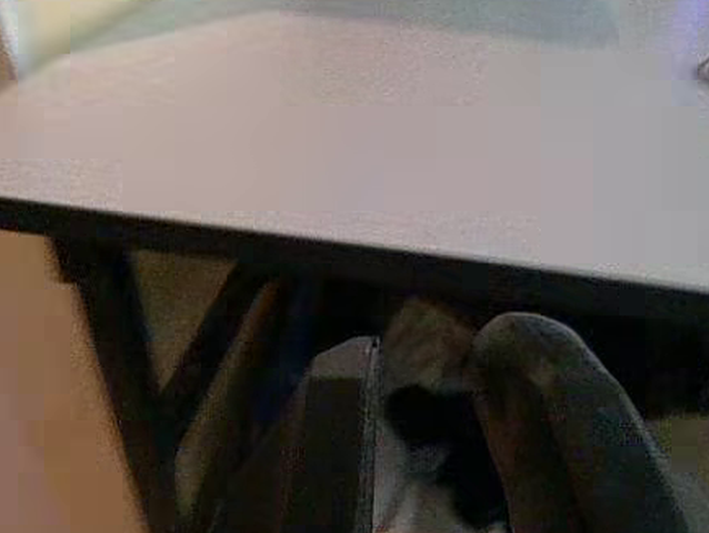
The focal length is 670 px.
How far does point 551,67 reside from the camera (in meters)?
0.384

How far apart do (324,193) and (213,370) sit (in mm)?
285

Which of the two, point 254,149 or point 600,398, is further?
point 254,149

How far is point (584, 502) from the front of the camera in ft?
0.198

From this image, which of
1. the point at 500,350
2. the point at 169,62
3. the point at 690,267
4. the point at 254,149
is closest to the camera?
the point at 500,350

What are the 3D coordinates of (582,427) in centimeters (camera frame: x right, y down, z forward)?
(2.4, 1.7, 6.8)

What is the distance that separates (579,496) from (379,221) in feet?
0.637

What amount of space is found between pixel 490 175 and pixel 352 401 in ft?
0.723

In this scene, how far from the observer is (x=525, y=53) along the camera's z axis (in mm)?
401

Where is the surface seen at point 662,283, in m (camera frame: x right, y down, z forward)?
(0.109, 0.006, 0.229)

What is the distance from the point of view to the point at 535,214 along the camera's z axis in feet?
0.848

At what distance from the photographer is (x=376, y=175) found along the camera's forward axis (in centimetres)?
27.8

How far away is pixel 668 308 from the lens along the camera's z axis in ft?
0.760

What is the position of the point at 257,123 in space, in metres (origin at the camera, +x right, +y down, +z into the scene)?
(-0.045, -0.067, 0.313)

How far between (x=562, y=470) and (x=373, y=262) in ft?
0.594

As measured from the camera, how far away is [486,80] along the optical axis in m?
0.366

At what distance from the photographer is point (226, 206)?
257mm

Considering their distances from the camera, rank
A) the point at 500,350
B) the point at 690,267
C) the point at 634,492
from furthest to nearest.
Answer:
the point at 690,267, the point at 500,350, the point at 634,492

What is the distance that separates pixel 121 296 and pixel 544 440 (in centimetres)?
30.6

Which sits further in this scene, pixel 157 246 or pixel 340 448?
pixel 157 246

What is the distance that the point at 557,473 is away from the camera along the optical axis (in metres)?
0.067

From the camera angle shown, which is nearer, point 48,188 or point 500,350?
point 500,350

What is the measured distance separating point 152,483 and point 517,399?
0.400m
